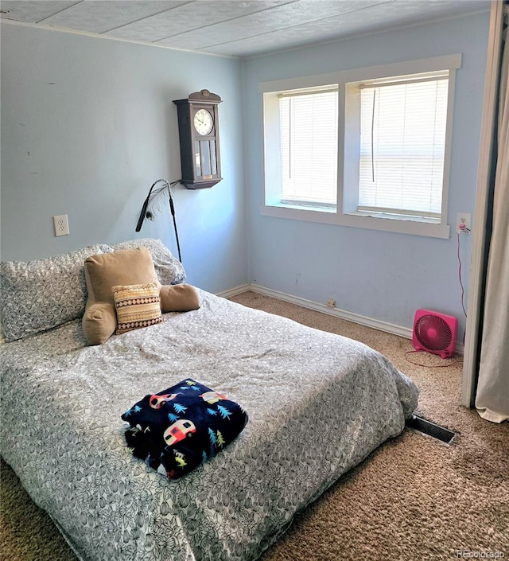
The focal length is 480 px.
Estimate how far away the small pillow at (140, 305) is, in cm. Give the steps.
Opposite edges: (135, 284), (139, 328)
True span ~ 24.7 cm
Span in pixels = sqrt((139 - 135)**2 + (328 - 284)**2) = 44 px
Depth = focal length * true span / span in pixels = 480 * 24.7 / 44 = 269.5 cm
